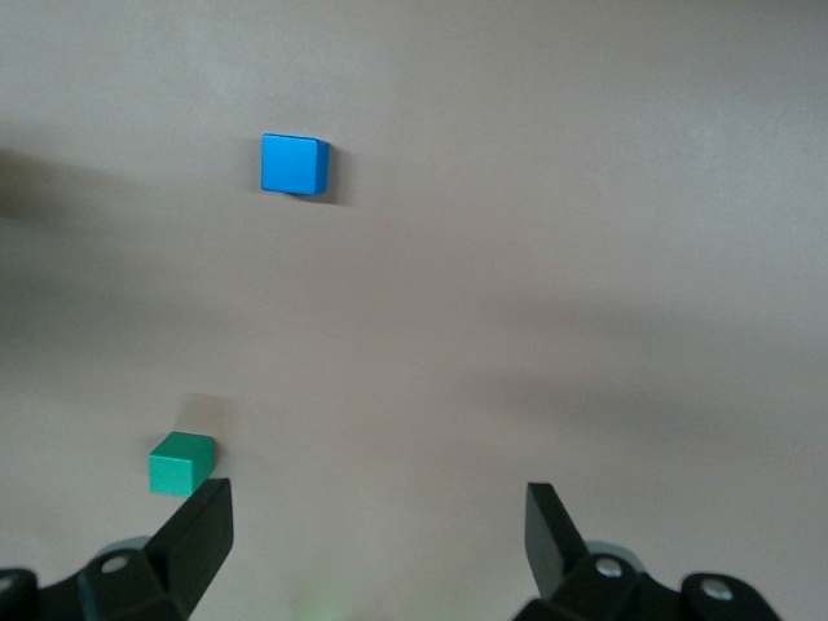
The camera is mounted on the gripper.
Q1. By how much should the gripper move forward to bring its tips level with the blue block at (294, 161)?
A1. ~29.7 cm

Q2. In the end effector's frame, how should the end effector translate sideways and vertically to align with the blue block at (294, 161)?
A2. 9.4 cm left, then 16.0 cm up

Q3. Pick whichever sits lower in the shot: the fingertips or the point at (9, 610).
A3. the point at (9, 610)

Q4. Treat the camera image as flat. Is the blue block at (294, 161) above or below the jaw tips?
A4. above

